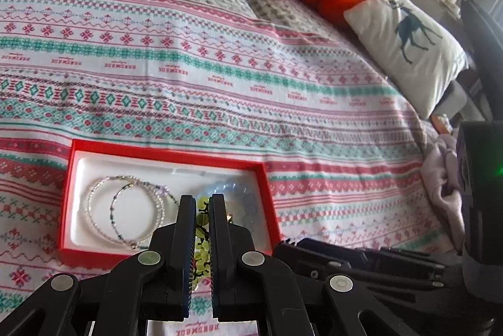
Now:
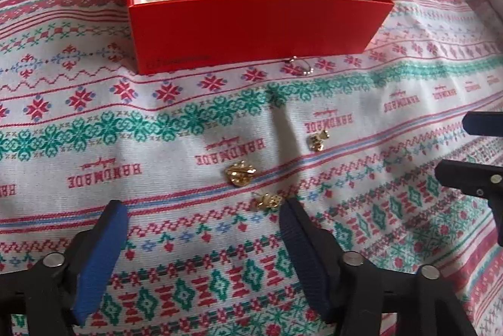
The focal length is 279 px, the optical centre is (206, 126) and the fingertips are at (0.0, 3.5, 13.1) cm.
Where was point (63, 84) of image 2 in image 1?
[8, 259]
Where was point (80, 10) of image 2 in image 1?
[26, 186]
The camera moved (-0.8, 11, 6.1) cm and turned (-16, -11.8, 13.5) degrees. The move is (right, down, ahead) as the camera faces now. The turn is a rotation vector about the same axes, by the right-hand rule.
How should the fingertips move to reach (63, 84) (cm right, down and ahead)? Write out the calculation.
Same point in image 1: (8, 259)
Lens distortion: too large to triangulate
Estimated depth ≈ 15.5 cm
Right of the camera ≈ -8.9 cm
Down from the camera ≈ -2.6 cm
Offset = (right, down, depth) - fingertips = (-8.9, -2.6, 15.5) - (0.0, 3.5, 13.1) = (-8.9, -6.1, 2.4) cm
If I closed now, would that point be between the fingertips? no
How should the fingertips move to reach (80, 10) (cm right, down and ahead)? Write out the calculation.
Same point in image 1: (26, 186)
Lens distortion: too large to triangulate
Estimated depth ≈ 18.6 cm
Right of the camera ≈ -9.7 cm
Down from the camera ≈ -8.9 cm
Offset = (right, down, depth) - fingertips = (-9.7, -8.9, 18.6) - (0.0, 3.5, 13.1) = (-9.7, -12.4, 5.5) cm
If I closed now, would that point be between the fingertips? no
